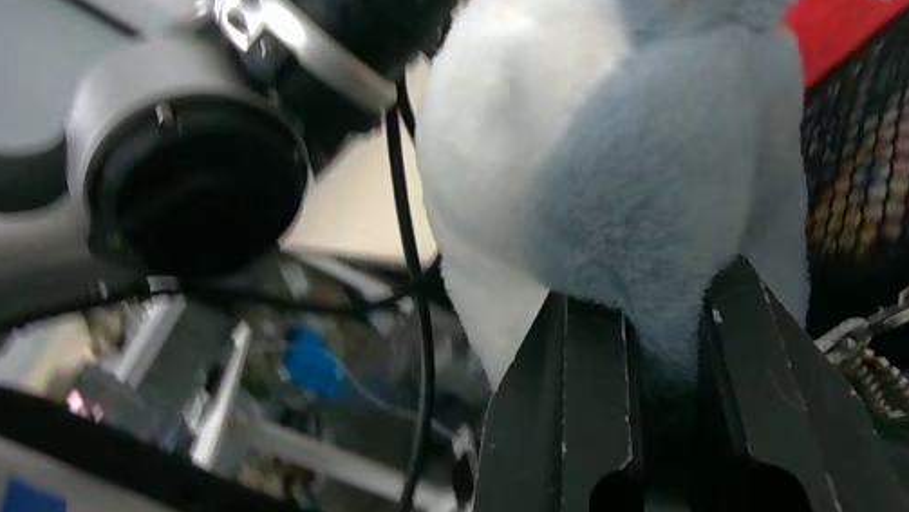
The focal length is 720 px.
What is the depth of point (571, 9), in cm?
8.2
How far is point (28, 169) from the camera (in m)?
0.219
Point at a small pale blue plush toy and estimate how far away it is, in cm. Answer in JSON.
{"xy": [609, 122], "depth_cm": 7.3}
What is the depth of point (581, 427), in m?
0.063
